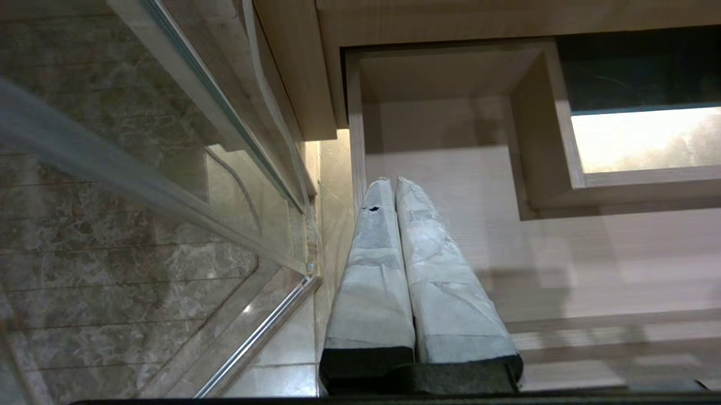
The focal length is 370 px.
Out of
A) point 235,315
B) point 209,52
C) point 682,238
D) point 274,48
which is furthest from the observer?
point 235,315

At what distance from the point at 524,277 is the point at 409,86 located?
0.316 meters

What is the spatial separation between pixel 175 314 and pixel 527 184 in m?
0.659

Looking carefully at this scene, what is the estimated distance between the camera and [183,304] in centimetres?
69.9

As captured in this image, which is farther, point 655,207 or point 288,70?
point 655,207

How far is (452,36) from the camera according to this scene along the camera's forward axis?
1.378 feet

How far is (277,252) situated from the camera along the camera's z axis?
468mm

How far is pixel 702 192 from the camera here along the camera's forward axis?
1.641 feet

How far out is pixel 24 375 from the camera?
0.676 m

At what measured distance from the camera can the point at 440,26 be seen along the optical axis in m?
0.398

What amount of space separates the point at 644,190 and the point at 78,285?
0.965 metres

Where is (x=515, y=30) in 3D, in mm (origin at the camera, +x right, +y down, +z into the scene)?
(178, -201, 415)

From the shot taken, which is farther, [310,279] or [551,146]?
[310,279]

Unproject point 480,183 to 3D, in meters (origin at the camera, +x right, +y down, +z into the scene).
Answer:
(0.178, -0.035, 0.541)

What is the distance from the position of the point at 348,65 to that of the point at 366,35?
2.40 inches

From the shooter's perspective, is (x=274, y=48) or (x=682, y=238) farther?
(x=682, y=238)

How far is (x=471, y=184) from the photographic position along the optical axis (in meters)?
0.540

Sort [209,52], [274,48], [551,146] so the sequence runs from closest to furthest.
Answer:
1. [209,52]
2. [274,48]
3. [551,146]

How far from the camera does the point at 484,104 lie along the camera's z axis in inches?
22.46

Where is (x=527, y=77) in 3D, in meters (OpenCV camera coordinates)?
(0.233, -0.180, 0.504)

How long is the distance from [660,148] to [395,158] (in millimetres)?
428

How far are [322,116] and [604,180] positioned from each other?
37.7 cm

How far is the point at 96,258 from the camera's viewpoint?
2.378ft
